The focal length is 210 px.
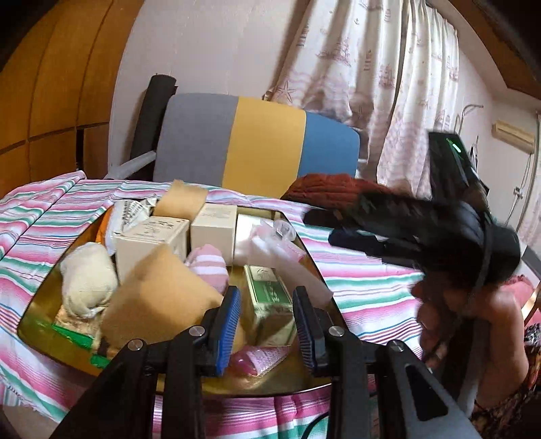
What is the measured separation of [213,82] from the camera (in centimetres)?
98.3

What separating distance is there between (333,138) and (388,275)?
0.95 m

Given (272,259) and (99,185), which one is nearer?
(272,259)

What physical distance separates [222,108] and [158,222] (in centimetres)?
94.5

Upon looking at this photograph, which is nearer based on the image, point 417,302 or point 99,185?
point 417,302

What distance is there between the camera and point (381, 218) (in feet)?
0.33

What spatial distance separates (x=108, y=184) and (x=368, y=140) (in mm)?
1356

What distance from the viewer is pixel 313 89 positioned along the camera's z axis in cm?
100.0

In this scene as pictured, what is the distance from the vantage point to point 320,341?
0.07m

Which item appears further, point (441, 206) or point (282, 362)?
point (282, 362)

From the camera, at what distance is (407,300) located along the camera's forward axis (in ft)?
0.94

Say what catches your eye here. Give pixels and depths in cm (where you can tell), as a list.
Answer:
- rust-red quilted jacket (325,189): 62.2 cm
- tray (44,304)
- chair (257,142): 96.6 cm

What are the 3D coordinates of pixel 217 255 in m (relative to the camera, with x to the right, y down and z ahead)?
(-0.051, 0.021, 0.215)

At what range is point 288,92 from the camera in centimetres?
101.6

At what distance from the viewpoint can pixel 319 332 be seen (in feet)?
0.26

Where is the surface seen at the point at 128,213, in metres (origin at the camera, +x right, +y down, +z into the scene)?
(-0.173, -0.029, 0.220)

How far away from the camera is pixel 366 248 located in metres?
0.19

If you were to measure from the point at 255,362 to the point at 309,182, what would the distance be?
617mm
